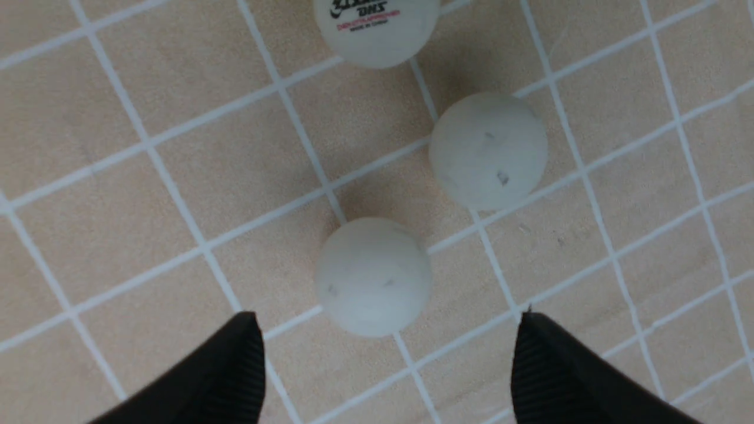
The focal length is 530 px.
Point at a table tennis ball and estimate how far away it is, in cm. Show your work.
Pixel: (373, 275)
Edge pixels: (330, 236), (414, 319)
Size in pixels = sqrt((414 - 330)^2 + (319 - 236)^2) = 118 px
True size ≈ 3.8 cm
Depth = focal length * true size / size in pixels = 530 * 3.8 / 118 = 17.1 cm
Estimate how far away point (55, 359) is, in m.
0.181
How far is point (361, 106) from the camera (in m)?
0.194
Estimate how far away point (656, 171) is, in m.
0.224
